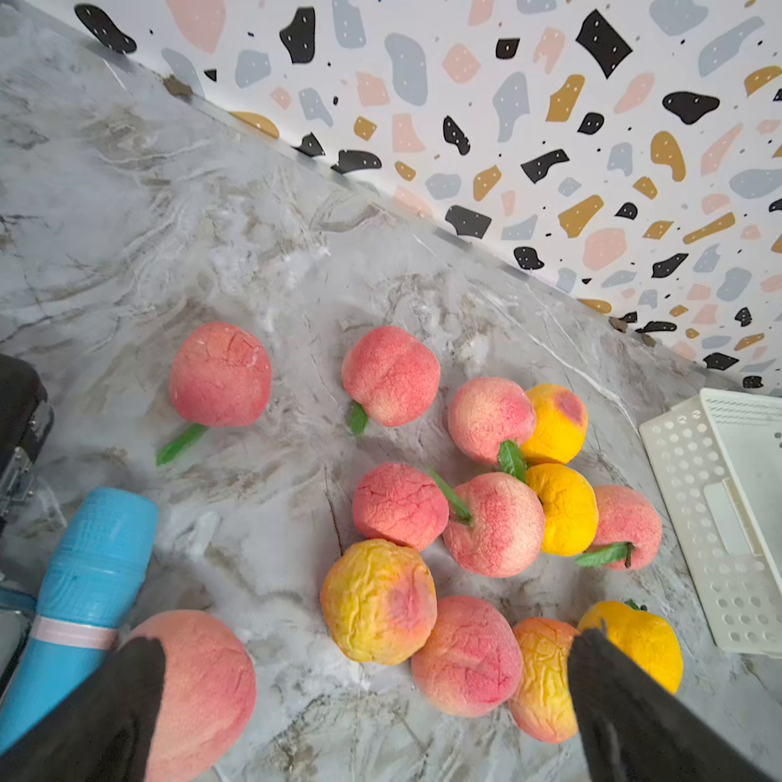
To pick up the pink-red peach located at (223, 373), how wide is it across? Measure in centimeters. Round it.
Around 6 cm.
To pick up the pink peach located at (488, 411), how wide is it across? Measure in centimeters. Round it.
Around 7 cm.
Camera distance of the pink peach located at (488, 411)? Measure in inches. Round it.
Around 14 in.
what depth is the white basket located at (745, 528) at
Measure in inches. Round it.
Around 17 in.
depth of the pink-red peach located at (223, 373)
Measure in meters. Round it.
Around 0.27 m.
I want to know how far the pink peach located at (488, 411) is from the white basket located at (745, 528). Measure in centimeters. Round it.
Around 31 cm.
